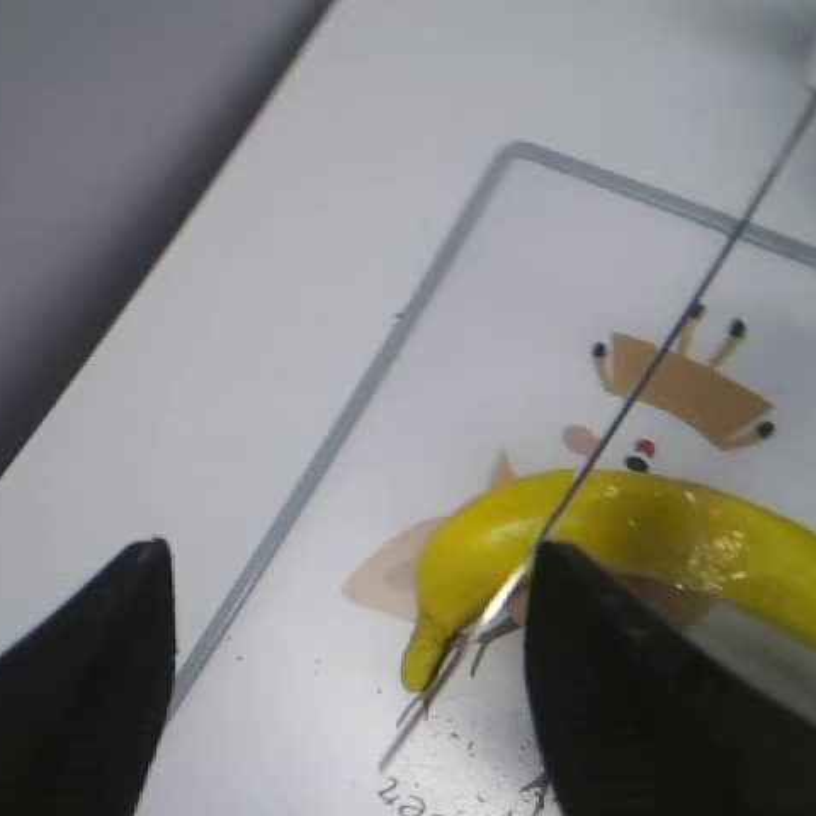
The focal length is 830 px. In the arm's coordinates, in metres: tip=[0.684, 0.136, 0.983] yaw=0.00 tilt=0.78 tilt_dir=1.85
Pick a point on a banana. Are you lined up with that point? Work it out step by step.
Banana: at (680, 534)
Where the gripper would land if it went straight down: (484, 680)
Error right in the image ≈ 0.069 m
Error up in the image ≈ 0.042 m
Image right, in the arm's axes = (cos(yaw), sin(yaw)) = (cos(0.00), sin(0.00)) = (1.000, 0.000)
Image up, in the arm's axes = (-sin(yaw), cos(yaw)) = (0.000, 1.000)
Move = error right × image right + error up × image up = 0.069 × (1.000, 0.000) + 0.042 × (0.000, 1.000) = (0.069, 0.042) m
Goal = tip + move = (0.684, 0.136) + (0.069, 0.042) = (0.753, 0.178) m
Distance to move = √(0.069² + 0.042²) = 0.081 m
Lined up (within 0.02 m)? 0.081 ≥ 0.02, so no
